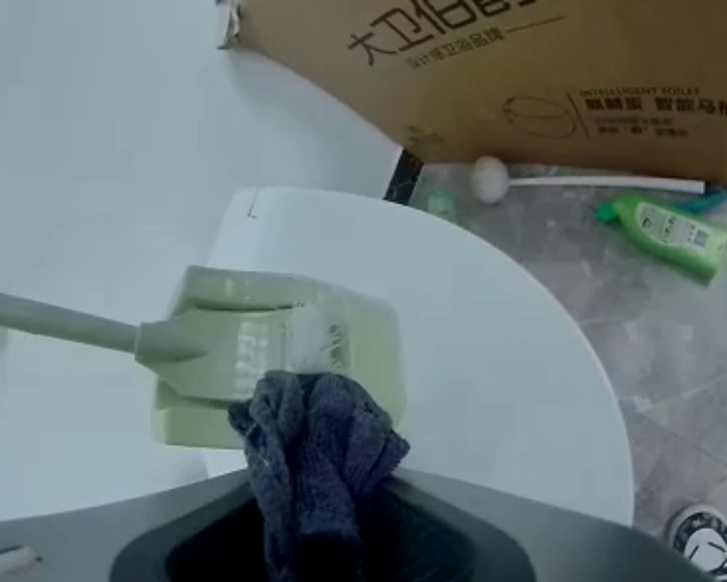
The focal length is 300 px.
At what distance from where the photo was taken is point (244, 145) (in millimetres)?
637

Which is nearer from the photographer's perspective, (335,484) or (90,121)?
(335,484)

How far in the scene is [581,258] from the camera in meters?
0.521

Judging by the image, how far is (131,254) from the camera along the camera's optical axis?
55.8cm

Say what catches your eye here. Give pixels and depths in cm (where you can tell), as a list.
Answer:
- dark blue cloth (313, 468): 8.0 cm
- green bottle (664, 230)

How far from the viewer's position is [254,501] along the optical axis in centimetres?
6.8

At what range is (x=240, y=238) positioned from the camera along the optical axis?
0.456m

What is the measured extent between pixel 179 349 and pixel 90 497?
1.091 m

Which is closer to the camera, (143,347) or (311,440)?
(311,440)

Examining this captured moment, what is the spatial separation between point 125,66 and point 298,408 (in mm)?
781

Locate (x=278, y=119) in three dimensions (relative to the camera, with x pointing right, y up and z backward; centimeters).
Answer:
(-19.6, 42.1, -66.1)

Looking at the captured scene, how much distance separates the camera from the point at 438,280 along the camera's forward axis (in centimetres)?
16.2

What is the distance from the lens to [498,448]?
0.376ft

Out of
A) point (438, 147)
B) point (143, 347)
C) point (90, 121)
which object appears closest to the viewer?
point (143, 347)

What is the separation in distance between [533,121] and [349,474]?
646mm

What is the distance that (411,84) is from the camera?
54.7 centimetres

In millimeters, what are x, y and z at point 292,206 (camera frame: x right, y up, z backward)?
(-81, 99, -335)

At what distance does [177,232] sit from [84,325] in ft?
1.993
